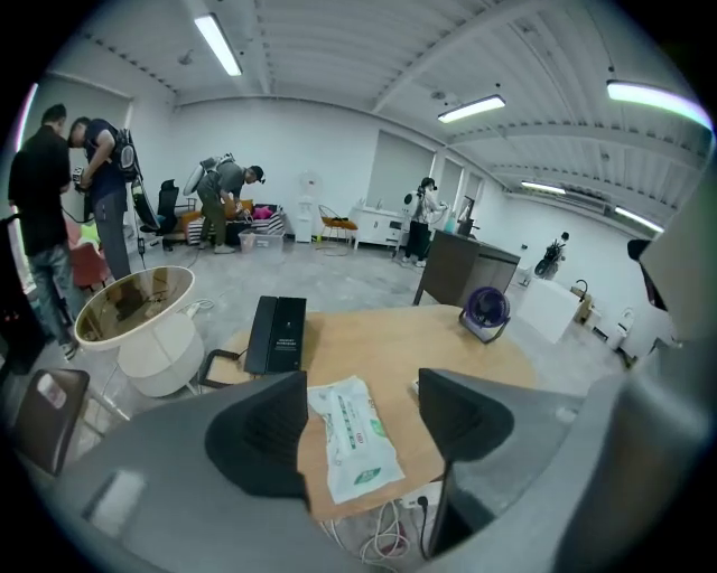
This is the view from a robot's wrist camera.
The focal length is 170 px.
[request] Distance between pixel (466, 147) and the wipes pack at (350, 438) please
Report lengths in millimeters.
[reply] I'd say 4893 mm.
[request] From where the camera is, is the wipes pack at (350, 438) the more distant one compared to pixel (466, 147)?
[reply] No
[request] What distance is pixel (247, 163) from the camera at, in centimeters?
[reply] I'd say 220.8 cm.
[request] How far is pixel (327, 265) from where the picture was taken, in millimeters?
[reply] The depth is 2126 mm.
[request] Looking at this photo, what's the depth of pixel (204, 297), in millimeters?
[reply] I'd estimate 1098 mm.
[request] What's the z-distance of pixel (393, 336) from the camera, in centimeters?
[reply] Looks like 49.2 cm.
